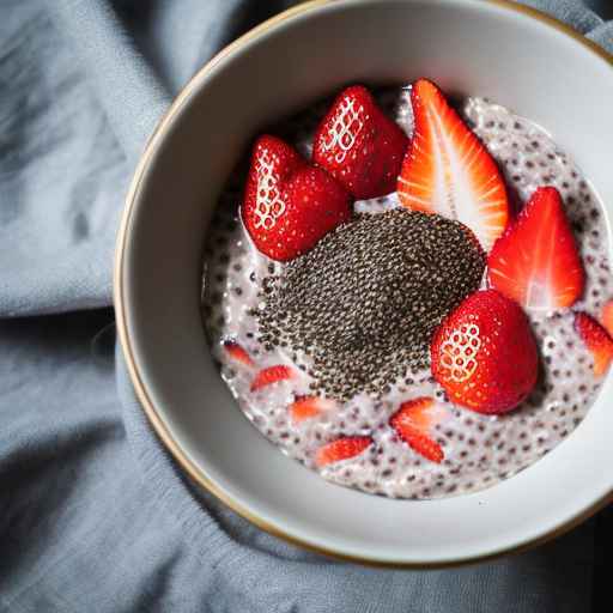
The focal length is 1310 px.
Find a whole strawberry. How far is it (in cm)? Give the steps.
Location: (485, 353)
Edge pixels: (480, 291), (490, 412)
Size in the image = √((490 − 480)² + (412 − 291)²) = 121 px
True size ≈ 3.0 cm
Distance from the camera = focal length × true size ÷ size in the image = 1310 × 3.0 ÷ 121 = 32.5 cm
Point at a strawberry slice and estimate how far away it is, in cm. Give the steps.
Location: (451, 169)
Edge pixels: (411, 91), (491, 246)
Size in the image = √((491 − 411)² + (246 − 91)²) = 174 px
True size ≈ 4.4 cm
Distance from the camera = focal length × true size ÷ size in the image = 1310 × 4.4 ÷ 174 = 33.1 cm
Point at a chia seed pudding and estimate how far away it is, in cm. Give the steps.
Location: (396, 317)
Edge pixels: (220, 368), (608, 263)
Size in the image = √((608 − 220)² + (368 − 263)²) = 402 px
True size ≈ 10.2 cm
Distance from the camera = focal length × true size ÷ size in the image = 1310 × 10.2 ÷ 402 = 33.2 cm
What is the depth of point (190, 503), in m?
0.369
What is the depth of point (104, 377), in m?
0.391
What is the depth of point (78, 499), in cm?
38.9
